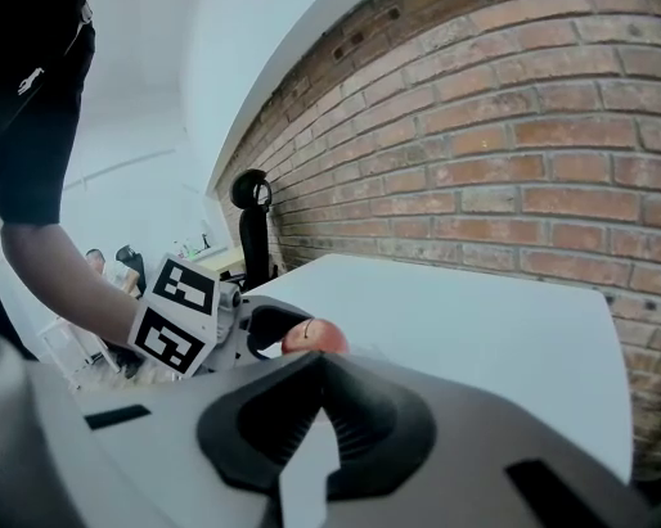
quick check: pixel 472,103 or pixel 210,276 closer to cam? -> Pixel 210,276 is nearer.
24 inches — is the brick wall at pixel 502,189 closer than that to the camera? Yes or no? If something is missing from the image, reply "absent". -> yes
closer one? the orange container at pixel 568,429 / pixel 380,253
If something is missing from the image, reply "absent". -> absent
